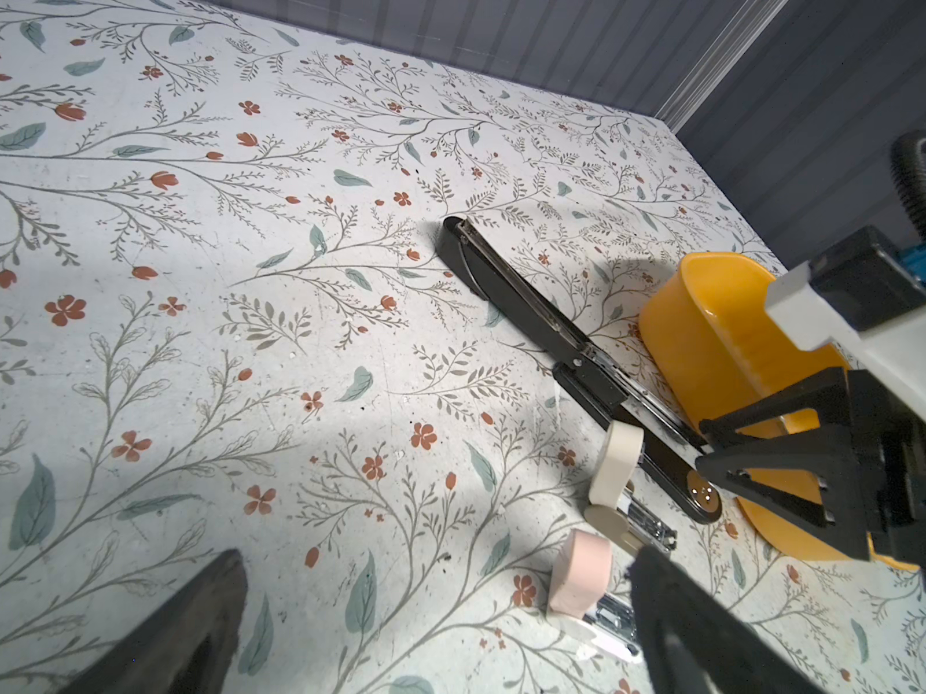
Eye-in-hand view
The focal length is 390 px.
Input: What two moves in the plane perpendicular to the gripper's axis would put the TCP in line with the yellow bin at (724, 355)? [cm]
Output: Go 21.9 cm to the right and 4.9 cm down.
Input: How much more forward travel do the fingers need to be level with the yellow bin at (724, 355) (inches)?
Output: 7.7 in along the approach axis.
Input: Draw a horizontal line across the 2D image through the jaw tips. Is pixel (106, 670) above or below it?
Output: In the 2D image, pixel (106, 670) is below the jaw tips.
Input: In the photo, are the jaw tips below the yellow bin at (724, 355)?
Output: Yes.
